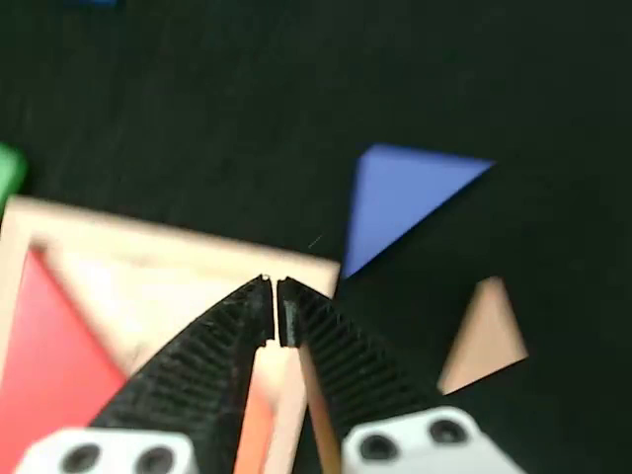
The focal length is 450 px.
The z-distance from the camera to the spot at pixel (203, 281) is seventeen centimetres.
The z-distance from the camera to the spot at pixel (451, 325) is eighteen centimetres.
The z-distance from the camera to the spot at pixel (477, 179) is eighteen centimetres.
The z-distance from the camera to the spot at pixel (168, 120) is seventeen centimetres.
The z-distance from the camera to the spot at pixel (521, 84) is eighteen centimetres.
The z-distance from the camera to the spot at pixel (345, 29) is seventeen centimetres.
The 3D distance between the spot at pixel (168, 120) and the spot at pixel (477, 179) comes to twelve centimetres.
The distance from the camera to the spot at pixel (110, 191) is seventeen centimetres.
